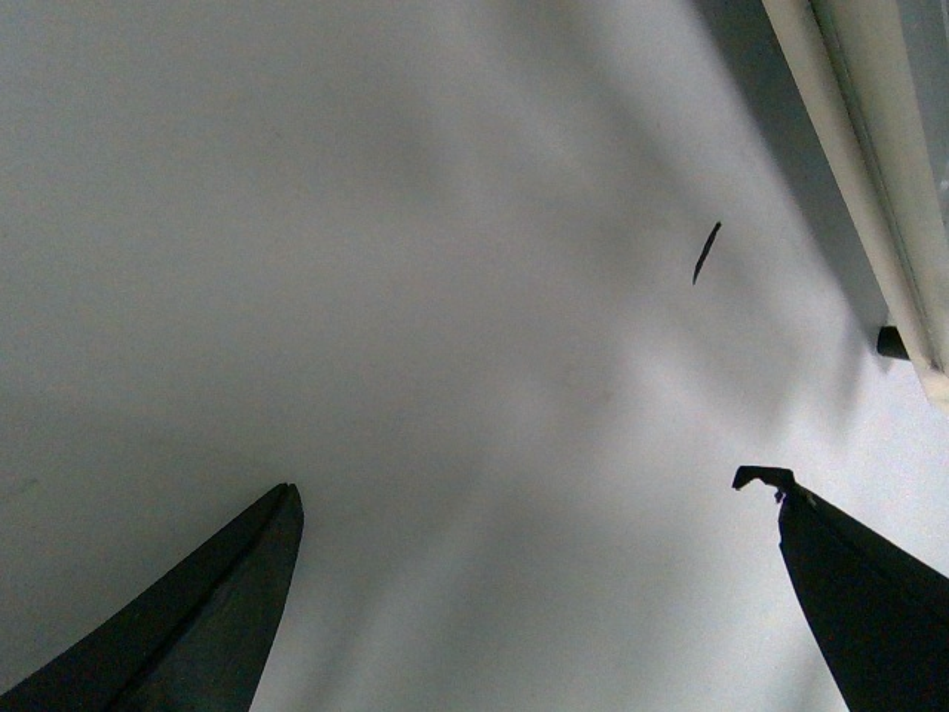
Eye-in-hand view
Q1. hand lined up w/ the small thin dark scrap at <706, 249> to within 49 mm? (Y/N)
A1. N.

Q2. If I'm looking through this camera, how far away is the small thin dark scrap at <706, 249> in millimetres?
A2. About 181 mm.

